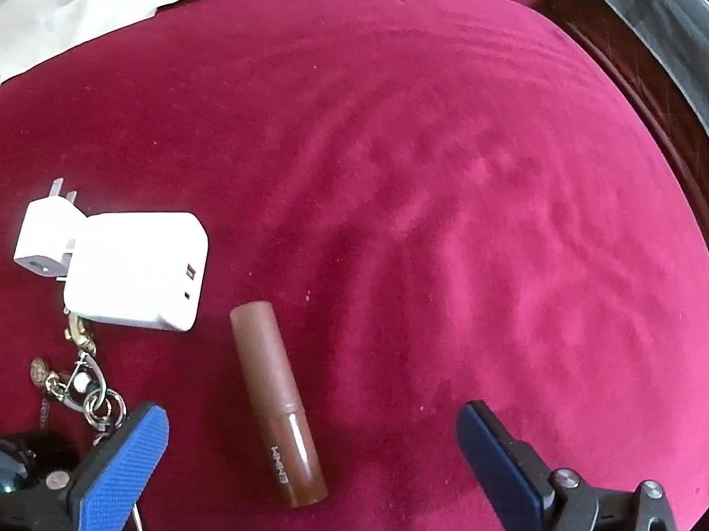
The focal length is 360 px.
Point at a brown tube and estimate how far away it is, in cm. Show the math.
Location: (274, 397)
Edge pixels: (254, 411), (300, 397)
Size in pixels = √((300 - 254)² + (411 - 397)²) = 48 px
True size ≈ 1.6 cm
Depth = focal length · true size / size in pixels = 360 · 1.6 / 48 = 12.0 cm
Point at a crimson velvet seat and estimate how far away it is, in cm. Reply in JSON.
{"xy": [457, 218], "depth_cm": 15.3}
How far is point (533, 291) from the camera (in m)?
0.15
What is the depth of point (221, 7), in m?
0.21
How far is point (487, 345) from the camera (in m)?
0.14
